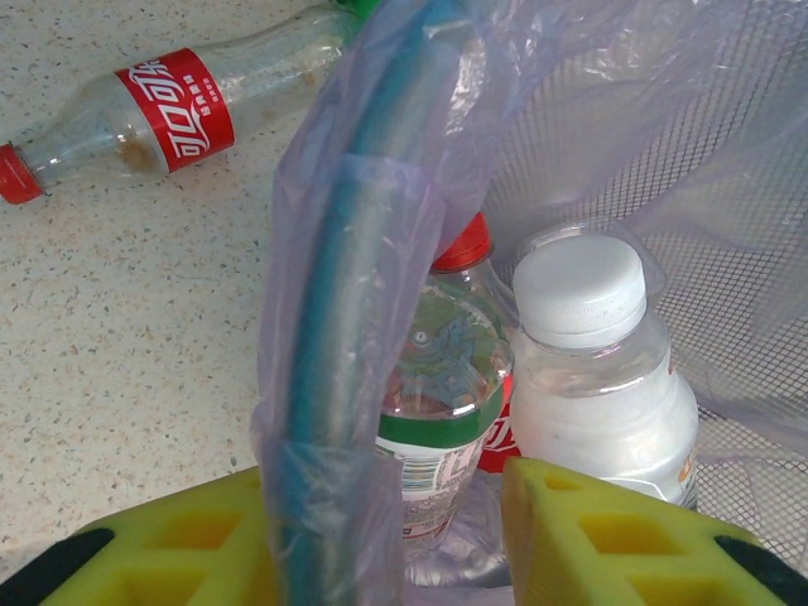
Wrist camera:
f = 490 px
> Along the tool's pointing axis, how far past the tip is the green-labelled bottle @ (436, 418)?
Roughly 4.8 cm.
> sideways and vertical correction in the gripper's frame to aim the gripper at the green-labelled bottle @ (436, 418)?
Move 0.8 cm right and 2.5 cm down.
